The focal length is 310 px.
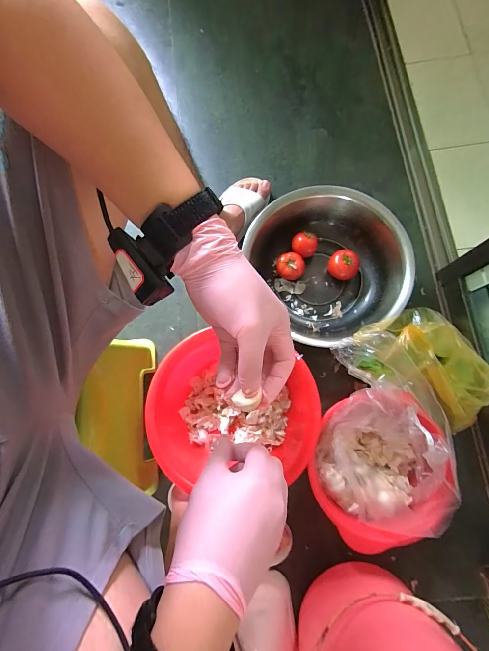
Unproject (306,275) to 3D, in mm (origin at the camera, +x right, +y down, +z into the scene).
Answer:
(159, -128, 783)

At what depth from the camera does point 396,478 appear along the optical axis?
0.641 meters

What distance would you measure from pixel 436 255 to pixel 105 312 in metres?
0.802

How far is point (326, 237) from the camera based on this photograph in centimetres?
78.8

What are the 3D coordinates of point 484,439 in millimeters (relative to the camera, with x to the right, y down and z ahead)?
(537, 255, 682)

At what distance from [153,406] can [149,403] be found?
0.68 inches

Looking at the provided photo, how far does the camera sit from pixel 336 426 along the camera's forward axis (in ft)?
1.983

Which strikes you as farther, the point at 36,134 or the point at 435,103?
the point at 435,103

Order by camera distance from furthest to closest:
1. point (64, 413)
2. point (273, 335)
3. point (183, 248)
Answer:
point (64, 413) → point (273, 335) → point (183, 248)

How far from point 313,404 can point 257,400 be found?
36.6 cm

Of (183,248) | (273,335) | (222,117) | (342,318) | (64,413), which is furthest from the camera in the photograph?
(222,117)

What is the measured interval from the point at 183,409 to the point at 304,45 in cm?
112.2

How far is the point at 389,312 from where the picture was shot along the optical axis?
641 millimetres

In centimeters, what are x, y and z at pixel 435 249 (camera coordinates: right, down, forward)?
(49.8, -19.8, 79.7)

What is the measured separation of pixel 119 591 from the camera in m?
0.325

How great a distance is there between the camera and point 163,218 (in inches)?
9.37

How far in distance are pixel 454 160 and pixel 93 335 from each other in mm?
1055

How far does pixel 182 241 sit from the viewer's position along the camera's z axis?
0.796 feet

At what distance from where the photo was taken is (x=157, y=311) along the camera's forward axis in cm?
79.0

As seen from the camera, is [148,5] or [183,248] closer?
[183,248]

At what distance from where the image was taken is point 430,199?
0.834 m

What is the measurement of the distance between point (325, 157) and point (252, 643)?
107.1cm
